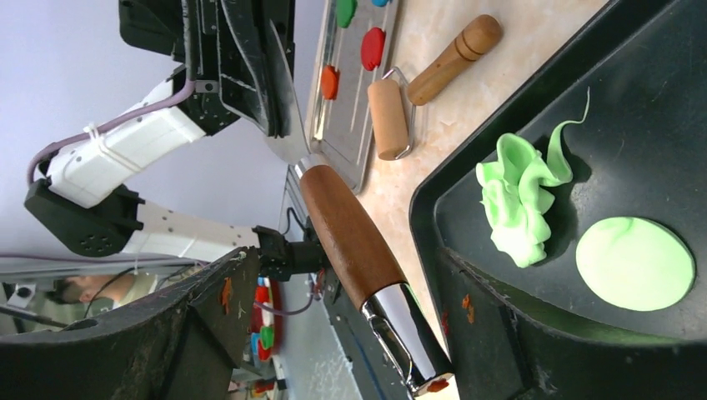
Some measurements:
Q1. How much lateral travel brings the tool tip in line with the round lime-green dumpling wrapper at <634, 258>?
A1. 176 millimetres right

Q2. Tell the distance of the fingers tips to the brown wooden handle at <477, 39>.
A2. Approx. 254 millimetres

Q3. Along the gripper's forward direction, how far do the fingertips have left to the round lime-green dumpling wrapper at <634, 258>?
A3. Approx. 34 millimetres

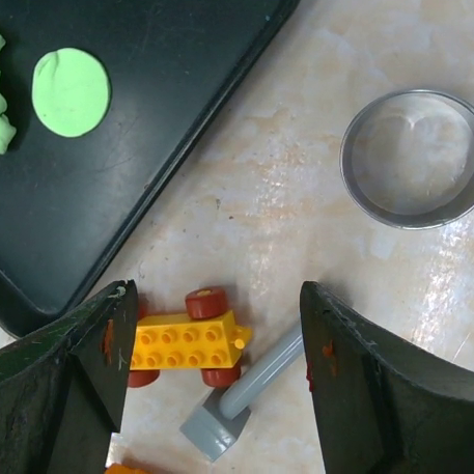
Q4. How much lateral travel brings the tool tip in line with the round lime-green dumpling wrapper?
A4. 104 millimetres left

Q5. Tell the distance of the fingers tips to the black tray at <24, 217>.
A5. Approx. 258 millimetres

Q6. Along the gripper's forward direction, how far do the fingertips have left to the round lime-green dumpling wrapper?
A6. Approx. 196 millimetres

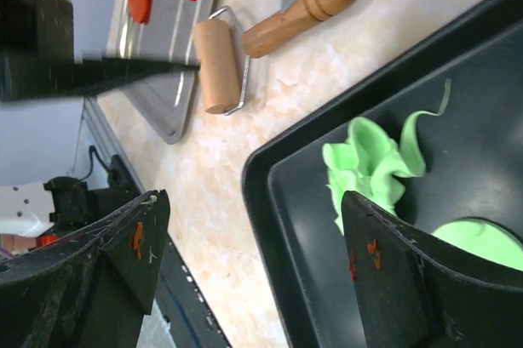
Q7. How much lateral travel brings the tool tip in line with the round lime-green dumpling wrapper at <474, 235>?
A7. 135 millimetres right

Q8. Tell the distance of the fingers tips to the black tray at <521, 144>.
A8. Approx. 167 millimetres

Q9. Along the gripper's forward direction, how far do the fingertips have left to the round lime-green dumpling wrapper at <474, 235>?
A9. Approx. 23 millimetres

